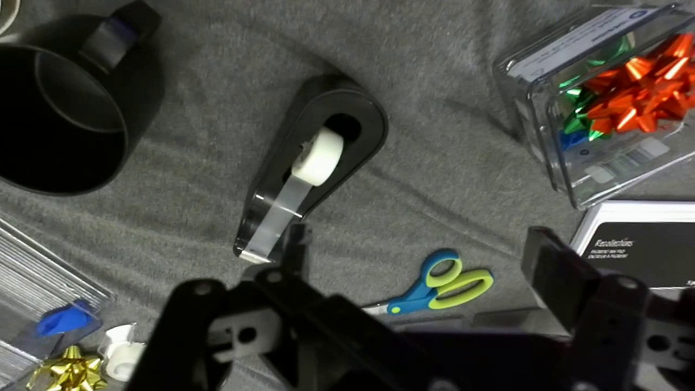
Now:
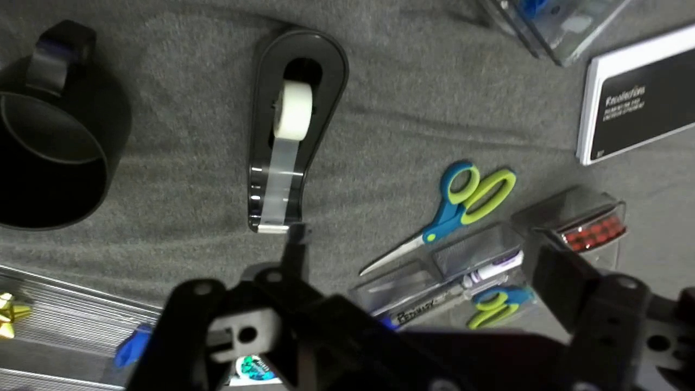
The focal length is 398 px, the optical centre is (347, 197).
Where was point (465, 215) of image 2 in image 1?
[434, 299]
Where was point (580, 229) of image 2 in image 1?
hidden
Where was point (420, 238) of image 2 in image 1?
[385, 306]
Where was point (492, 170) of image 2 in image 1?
[474, 267]
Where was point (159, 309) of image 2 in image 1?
[108, 292]
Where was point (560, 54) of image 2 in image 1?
[577, 194]
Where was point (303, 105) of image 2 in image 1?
[331, 155]
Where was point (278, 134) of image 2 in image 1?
[296, 173]
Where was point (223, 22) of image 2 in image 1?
[284, 51]
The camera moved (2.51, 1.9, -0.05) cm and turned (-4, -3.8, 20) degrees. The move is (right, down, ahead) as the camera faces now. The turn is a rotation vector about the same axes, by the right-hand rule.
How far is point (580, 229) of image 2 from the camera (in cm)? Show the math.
Match in image 1: hidden, so can't triangulate
Depth ≈ 43.9 cm
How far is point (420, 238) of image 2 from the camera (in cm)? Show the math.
Match in image 1: (385, 306)
Lens distortion: small
Corrected for the turn = (385, 306) rotated by (4, 3.8, -20) degrees = (441, 254)
Parallax in x = 441 − 420 = 21 px
Pixels from centre = 441 − 347 = 94 px
Depth = (focal length × move right − pixels from centre × move ahead) / parallax = (398 × 2.51 − 94 × (-0.05)) / 21 = (998.98 − (-4.7)) / 21 = 1003.68 / 21 = 47.8 cm
